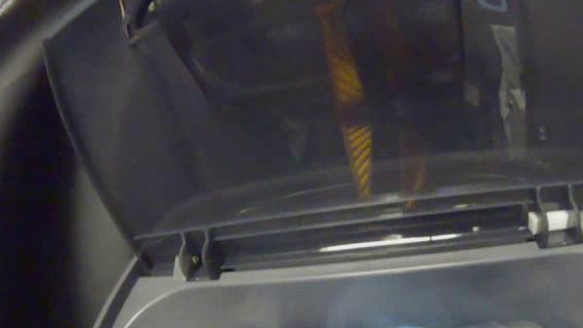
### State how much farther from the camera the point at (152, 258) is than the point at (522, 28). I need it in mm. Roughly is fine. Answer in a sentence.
Taking the point at (522, 28) as the reference, the point at (152, 258) is farther away by 124 mm.

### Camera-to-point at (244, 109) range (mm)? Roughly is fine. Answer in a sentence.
The camera is separated from the point at (244, 109) by 171 mm.

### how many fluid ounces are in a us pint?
there are 16 fluid ounces in a us pint.

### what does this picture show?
it's a close-up of a dark, shiny hinged panel attached to a grey surface, with orange streaks visible on or through the panel.

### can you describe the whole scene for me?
a dark, glossy, see-through-looking panel fills most of the view, with an orange striped strip and a paler strip showing on or through it. along its lower edge there are hinge-like brackets joining it to a smooth grey surface. the left side is dark and blurry.

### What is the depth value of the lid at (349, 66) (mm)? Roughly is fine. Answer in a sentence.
The estimated depth of the lid at (349, 66) from the camera is 148 mm.

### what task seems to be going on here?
hard to tell, maybe opening or closing a lid

